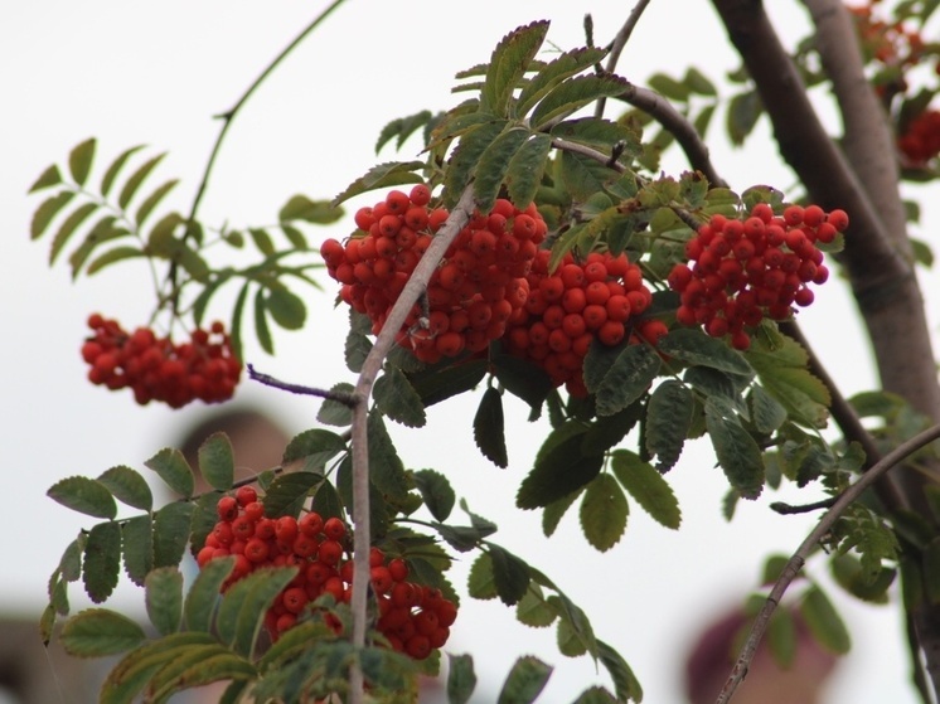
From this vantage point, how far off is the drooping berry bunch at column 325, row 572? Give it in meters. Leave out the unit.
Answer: 0.70
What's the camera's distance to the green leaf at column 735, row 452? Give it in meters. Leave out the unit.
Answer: 0.75
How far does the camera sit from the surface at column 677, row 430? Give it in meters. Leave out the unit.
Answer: 0.75
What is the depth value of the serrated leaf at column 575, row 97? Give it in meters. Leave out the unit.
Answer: 0.74
